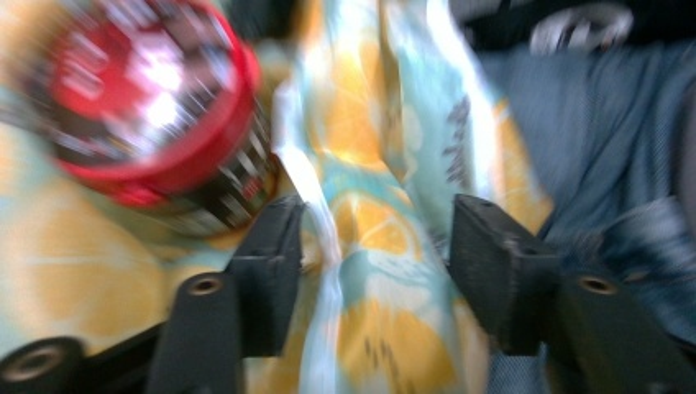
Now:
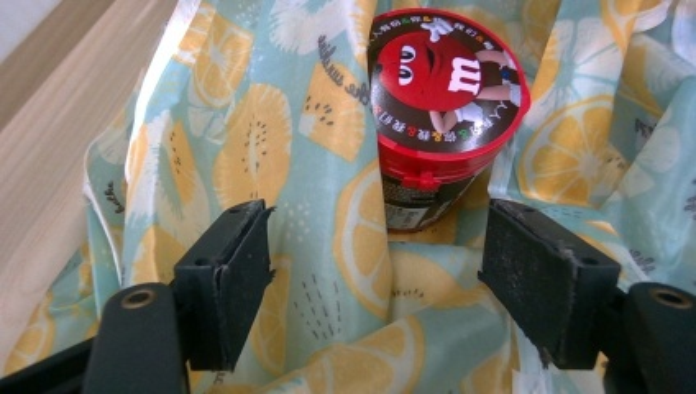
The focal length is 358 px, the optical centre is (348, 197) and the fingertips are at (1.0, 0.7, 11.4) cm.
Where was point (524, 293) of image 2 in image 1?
[174, 311]
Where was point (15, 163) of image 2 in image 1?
out of view
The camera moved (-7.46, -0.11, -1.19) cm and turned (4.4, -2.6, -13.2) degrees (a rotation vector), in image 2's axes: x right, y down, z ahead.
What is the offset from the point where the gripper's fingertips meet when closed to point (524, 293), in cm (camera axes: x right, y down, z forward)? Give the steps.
Same point in image 1: (174, 311)
Lens distortion: small
Without the rotation = (174, 311) rotated by (-4.4, 2.6, 13.2) degrees = (165, 297)
Parallax in x = 165 − 524 = -359 px
Pixels from centre = 165 − 348 = -183 px
Depth = (focal length × move right − pixels from centre × move ahead) ÷ parallax = (358 × (-7.46) − (-183) × (-1.19)) ÷ (-359) = (-2670.68 − 217.77) ÷ (-359) = -2888.45 ÷ (-359) = 8.0 cm
Right of the camera = (x − centre x) × depth ÷ focal length = (524 − 348) × 8.0 ÷ 358 = 3.9 cm
Down from the camera = (y − centre y) × depth ÷ focal length = (293 − 197) × 8.0 ÷ 358 = 2.1 cm
Offset = (right, down, depth) − fingertips = (3.9, 2.1, 8.0) − (1.0, 0.7, 11.4) = (2.9, 1.4, -3.4) cm
Between the fingers? maybe
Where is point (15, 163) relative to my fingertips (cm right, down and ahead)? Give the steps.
Same point in image 1: out of view, so can't triangulate
Depth ≈ 17.4 cm
Right of the camera ≈ -16.4 cm
Down from the camera ≈ -1.7 cm
Offset = (right, down, depth) − fingertips = (-16.4, -1.7, 17.4) − (1.0, 0.7, 11.4) = (-17.4, -2.4, 6.0) cm
Between the fingers? no
